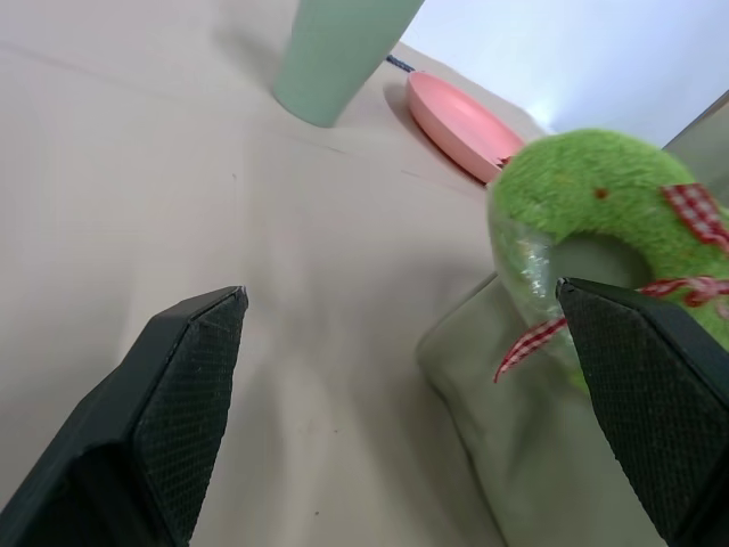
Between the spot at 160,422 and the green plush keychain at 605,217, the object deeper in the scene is the green plush keychain at 605,217.
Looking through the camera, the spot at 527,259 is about 13.1cm away.
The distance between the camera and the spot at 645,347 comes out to 7.2cm.
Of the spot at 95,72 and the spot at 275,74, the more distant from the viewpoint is the spot at 275,74.
